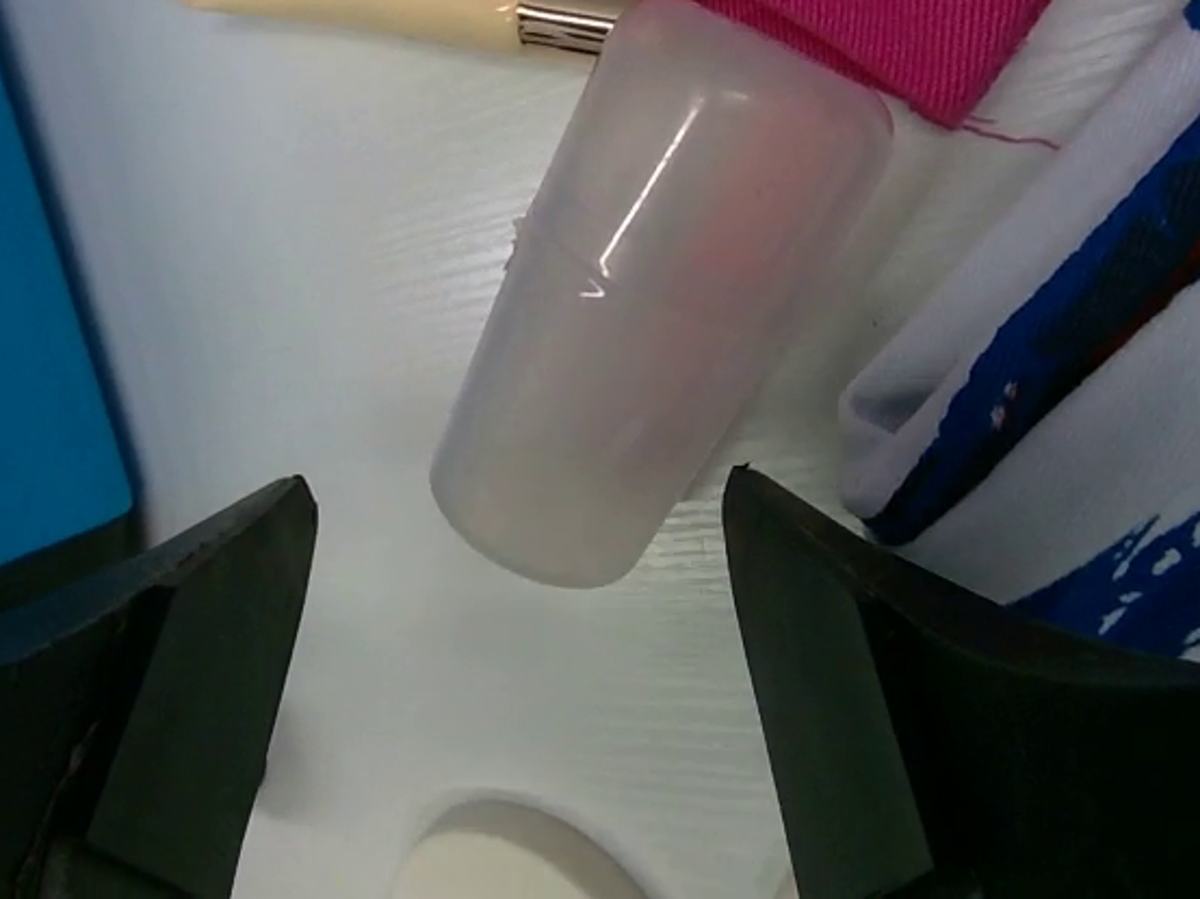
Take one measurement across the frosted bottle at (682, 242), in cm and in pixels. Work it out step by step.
Real span ≈ 10.3 cm
Edge pixels: (526, 575), (776, 44)
Apparent span = √((776 − 526)² + (575 − 44)²) = 587 px
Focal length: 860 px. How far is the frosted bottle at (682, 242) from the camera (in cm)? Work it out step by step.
Depth = focal length × real span ÷ apparent span = 860 × 10.3 ÷ 587 = 15.1 cm
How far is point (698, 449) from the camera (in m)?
0.159
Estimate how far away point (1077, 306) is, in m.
0.108
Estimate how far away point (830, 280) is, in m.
0.161
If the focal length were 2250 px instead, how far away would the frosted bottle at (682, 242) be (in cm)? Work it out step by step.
Depth = focal length × real span ÷ apparent span = 2250 × 10.3 ÷ 587 = 39.5 cm
